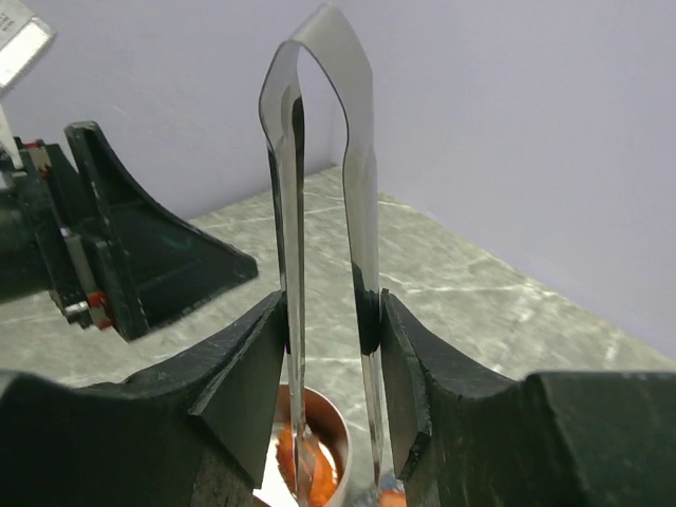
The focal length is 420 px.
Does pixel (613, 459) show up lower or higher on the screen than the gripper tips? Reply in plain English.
In the image, pixel (613, 459) appears lower than the gripper tips.
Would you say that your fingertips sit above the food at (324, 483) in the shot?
Yes.
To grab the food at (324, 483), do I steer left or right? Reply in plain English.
Aligning the TCP with the food at (324, 483) requires a shift to the left.
